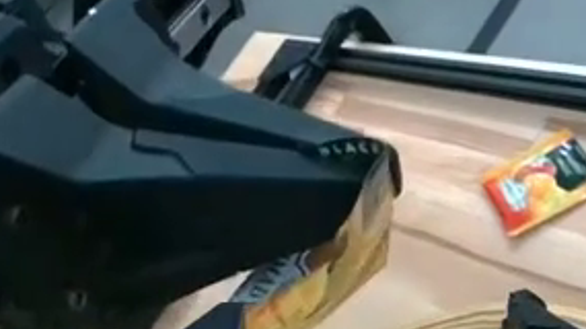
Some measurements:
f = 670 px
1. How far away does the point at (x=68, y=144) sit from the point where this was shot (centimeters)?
13 cm.
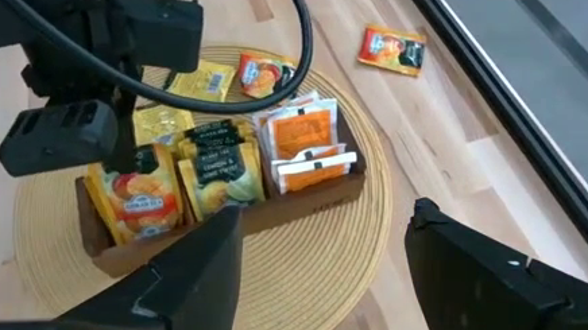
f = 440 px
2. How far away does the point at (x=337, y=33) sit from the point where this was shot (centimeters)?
55 cm.
